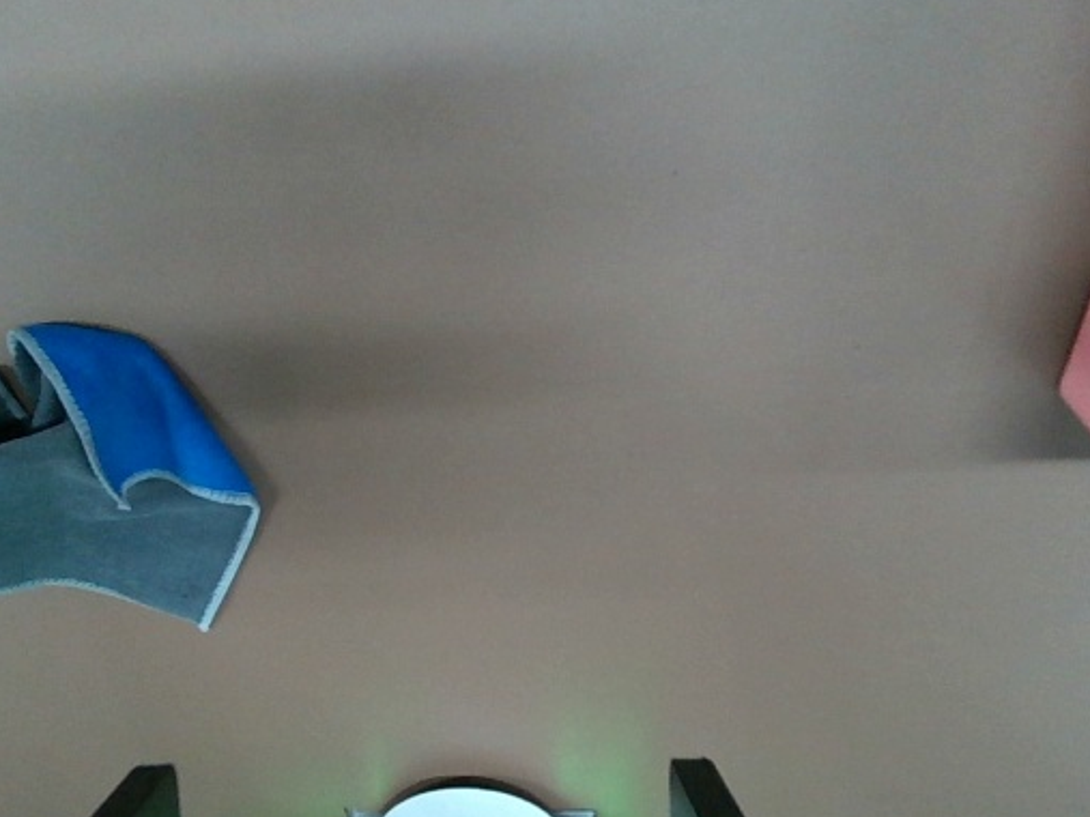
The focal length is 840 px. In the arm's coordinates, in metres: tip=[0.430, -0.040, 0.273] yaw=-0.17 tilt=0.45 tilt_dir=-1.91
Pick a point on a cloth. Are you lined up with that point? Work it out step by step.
Cloth: at (91, 491)
Going straight down, the gripper lands at: (500, 287)
Error right in the image ≈ -0.219 m
Error up in the image ≈ -0.108 m
Image right, in the arm's axes = (cos(yaw), sin(yaw)) = (cos(-0.17), sin(-0.17)) = (0.986, -0.169)
Image up, in the arm's axes = (-sin(yaw), cos(yaw)) = (0.169, 0.986)
Move = error right * image right + error up * image up = -0.219 * (0.986, -0.169) + (-0.108) * (0.169, 0.986) = (-0.234, -0.069) m
New position = tip + move = (0.430, -0.040) + (-0.234, -0.069) = (0.196, -0.109) m
Distance to move = sqrt((-0.234)^2 + (-0.069)^2) = 0.244 m
Lined up (within 0.02 m)? 0.244 >= 0.02, so no
